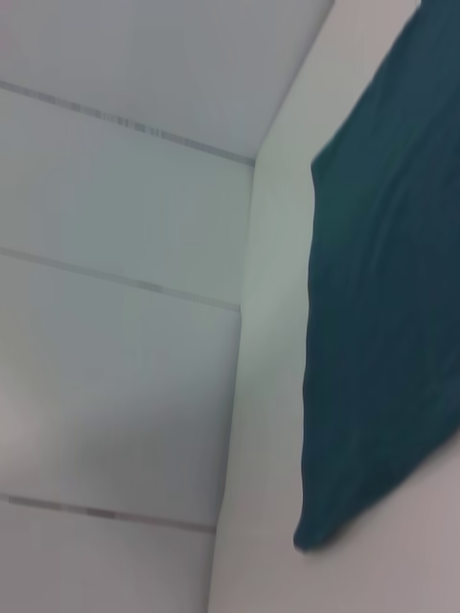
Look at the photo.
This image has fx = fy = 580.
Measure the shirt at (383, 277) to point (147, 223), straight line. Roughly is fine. About 64 cm.
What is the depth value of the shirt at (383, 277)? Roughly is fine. Its depth is about 56 cm.
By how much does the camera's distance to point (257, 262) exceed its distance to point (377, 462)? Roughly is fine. 57 cm.
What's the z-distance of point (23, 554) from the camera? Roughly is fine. It's about 82 cm away.
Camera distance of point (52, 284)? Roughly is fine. It's about 99 cm away.
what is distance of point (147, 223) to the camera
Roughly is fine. Maybe 111 cm.
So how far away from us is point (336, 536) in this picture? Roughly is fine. About 54 cm.
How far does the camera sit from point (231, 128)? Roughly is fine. 121 cm from the camera.
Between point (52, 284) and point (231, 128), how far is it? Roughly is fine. Best guess: 50 cm.
